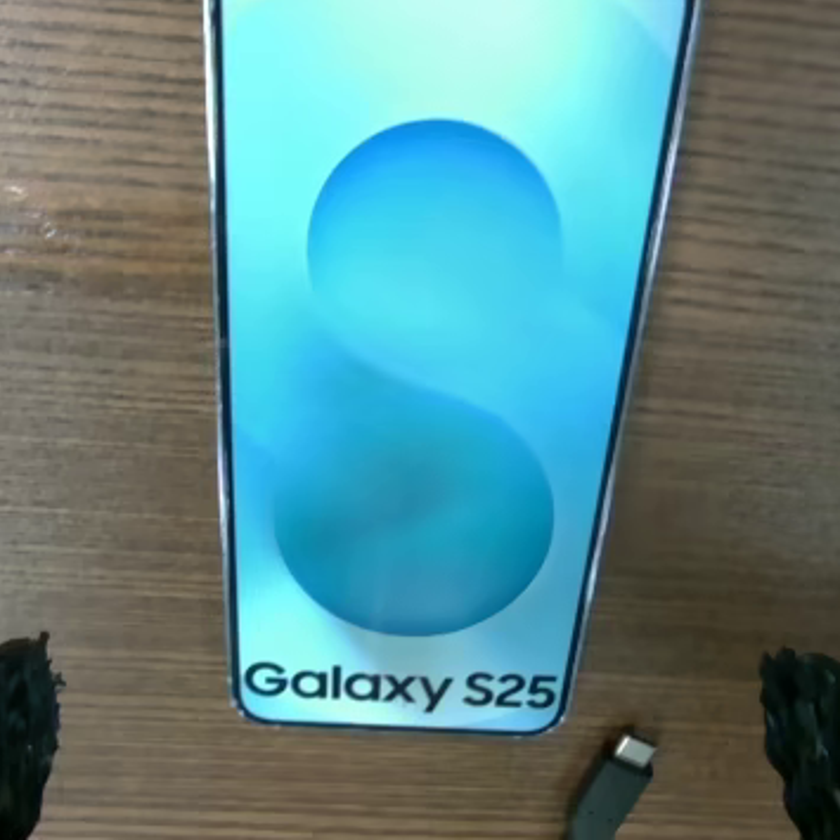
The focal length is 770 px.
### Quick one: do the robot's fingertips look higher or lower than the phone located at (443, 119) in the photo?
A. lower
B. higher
A

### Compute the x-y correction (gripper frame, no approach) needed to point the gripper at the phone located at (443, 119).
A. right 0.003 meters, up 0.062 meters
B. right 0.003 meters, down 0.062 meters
A

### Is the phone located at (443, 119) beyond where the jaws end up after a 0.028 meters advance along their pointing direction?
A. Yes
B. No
A

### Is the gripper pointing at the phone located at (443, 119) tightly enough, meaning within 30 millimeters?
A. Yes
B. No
B

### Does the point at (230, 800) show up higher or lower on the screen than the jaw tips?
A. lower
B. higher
A

